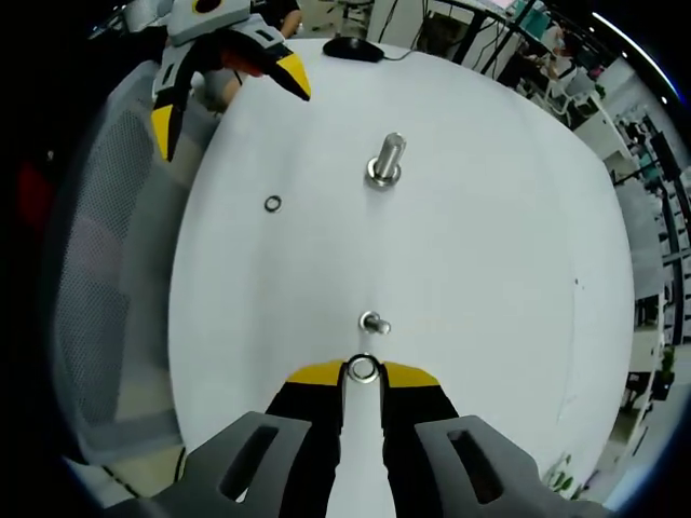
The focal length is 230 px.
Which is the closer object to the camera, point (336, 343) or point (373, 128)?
point (336, 343)

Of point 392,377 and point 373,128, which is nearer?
point 392,377

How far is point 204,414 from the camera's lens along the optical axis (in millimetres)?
170

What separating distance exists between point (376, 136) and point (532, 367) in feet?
1.208

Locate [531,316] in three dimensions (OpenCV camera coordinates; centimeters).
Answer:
(23.5, 6.9, 22.8)

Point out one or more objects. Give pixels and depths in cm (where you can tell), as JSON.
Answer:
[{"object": "small upright bolt", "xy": [373, 322]}, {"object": "large upright bolt", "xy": [387, 161], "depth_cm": 19.5}, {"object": "loose small washer", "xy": [274, 202], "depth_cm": 22.1}]

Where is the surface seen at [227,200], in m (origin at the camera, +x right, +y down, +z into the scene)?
(-0.137, -0.070, 0.217)

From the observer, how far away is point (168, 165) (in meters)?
0.196

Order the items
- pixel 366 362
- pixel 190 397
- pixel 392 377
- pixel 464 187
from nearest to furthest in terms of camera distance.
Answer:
pixel 392 377
pixel 366 362
pixel 190 397
pixel 464 187

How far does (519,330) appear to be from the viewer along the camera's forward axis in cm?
22.3

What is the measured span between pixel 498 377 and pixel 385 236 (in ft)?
0.706

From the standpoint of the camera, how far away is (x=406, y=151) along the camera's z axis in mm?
249

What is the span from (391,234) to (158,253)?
267 mm

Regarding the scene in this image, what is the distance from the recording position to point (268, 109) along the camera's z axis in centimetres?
24.7

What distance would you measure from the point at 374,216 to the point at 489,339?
0.189 m

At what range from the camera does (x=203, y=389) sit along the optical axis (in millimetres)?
177

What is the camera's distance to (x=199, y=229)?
0.684ft

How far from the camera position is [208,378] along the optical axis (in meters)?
0.181
